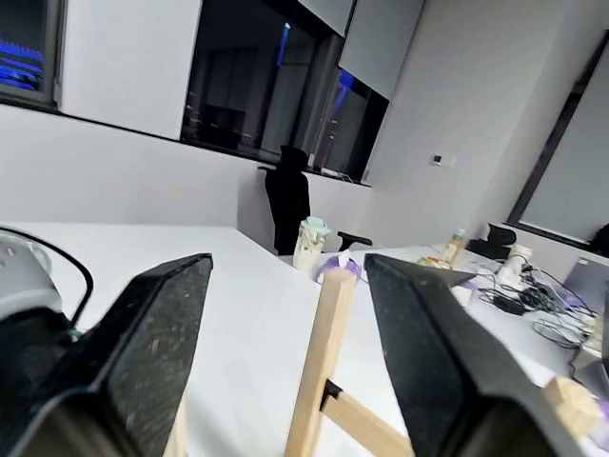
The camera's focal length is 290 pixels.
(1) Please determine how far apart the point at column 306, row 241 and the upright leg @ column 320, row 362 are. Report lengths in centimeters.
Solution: roughly 55.7 centimetres
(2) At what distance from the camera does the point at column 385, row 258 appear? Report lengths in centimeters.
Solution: About 9.2 centimetres from the camera.
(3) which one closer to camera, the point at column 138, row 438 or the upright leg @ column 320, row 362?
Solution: That would be the point at column 138, row 438.
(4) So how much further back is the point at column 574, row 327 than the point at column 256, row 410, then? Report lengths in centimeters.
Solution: 58.4 centimetres farther.
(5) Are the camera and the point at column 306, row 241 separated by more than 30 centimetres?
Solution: Yes
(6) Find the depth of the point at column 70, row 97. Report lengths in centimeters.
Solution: 102.1 centimetres.
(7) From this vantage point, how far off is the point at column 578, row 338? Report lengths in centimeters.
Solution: Roughly 87.5 centimetres from the viewpoint.
